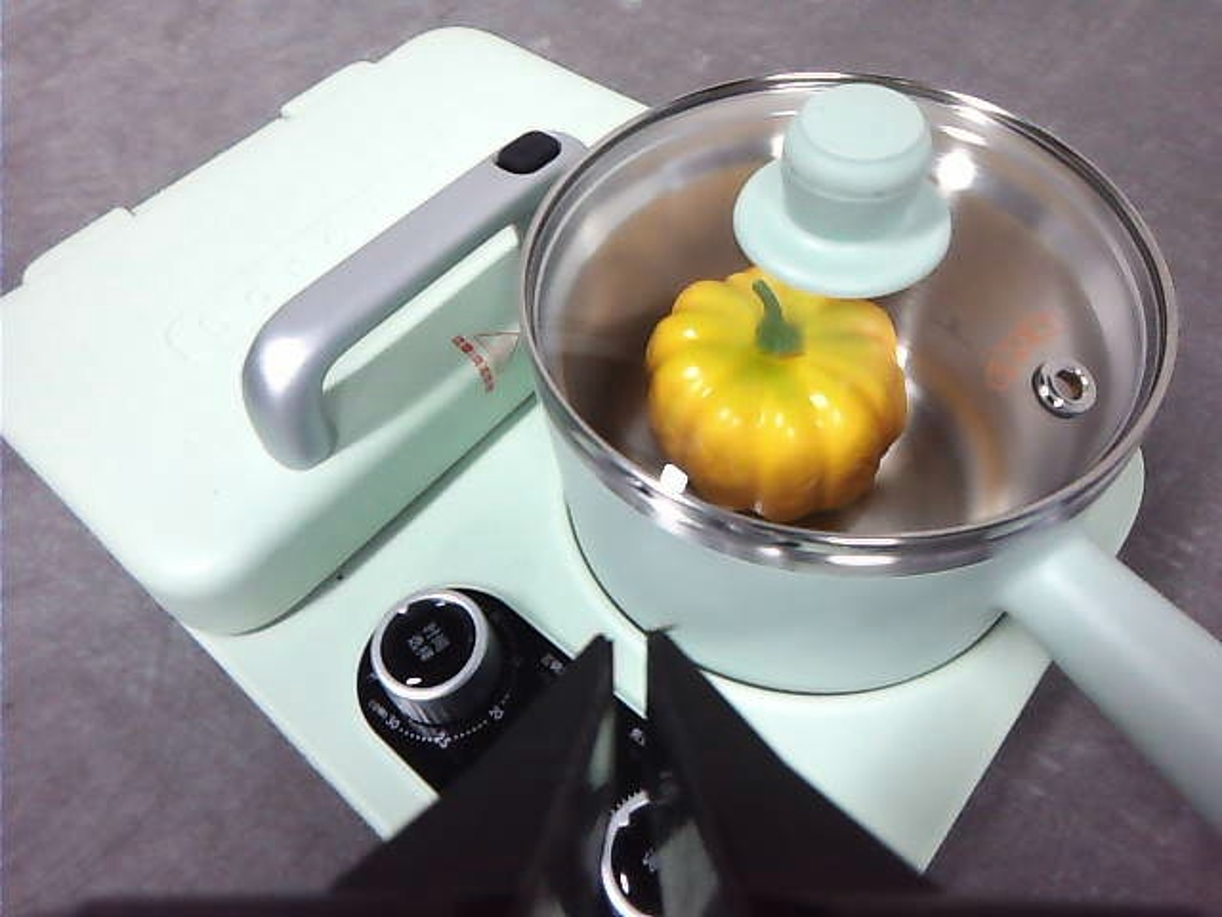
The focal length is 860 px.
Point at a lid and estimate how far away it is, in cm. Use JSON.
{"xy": [1037, 339], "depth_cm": 24.0}
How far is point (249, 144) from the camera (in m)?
0.363
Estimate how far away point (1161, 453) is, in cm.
35.0
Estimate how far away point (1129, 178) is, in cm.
44.1
